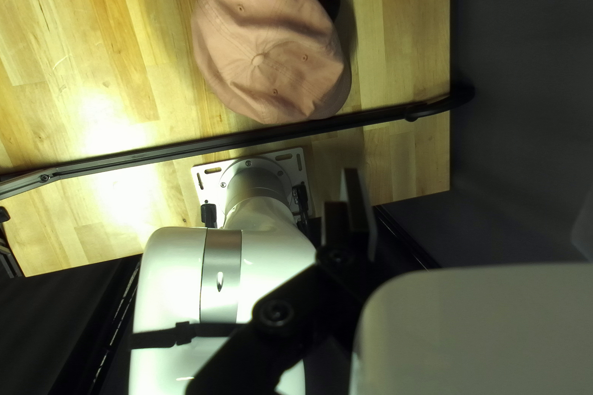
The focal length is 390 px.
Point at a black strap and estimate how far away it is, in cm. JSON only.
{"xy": [156, 339], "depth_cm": 33.8}
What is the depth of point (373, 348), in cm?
6.6
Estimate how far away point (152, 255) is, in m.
0.364
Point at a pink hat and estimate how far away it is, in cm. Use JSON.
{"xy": [266, 47], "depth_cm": 44.2}
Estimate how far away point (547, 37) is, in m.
0.457
